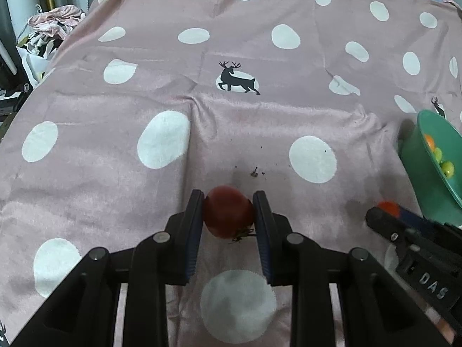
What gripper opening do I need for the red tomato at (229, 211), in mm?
26
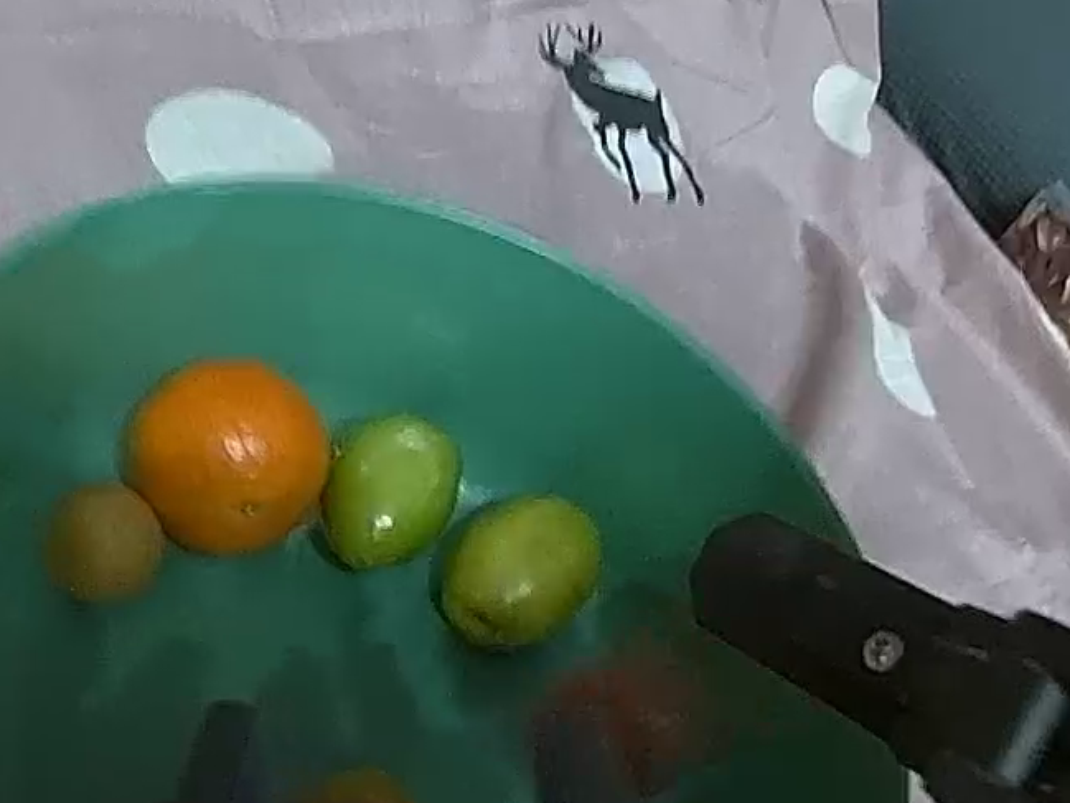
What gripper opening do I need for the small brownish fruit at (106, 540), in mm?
27
